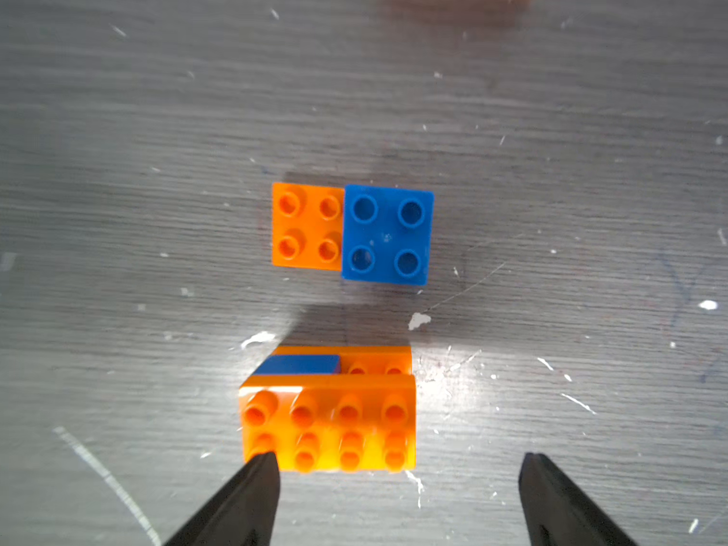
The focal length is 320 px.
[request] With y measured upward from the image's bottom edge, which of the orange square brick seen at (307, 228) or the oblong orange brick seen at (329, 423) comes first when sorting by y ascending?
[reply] The oblong orange brick
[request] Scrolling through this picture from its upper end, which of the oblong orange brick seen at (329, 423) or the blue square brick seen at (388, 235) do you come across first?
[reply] The blue square brick
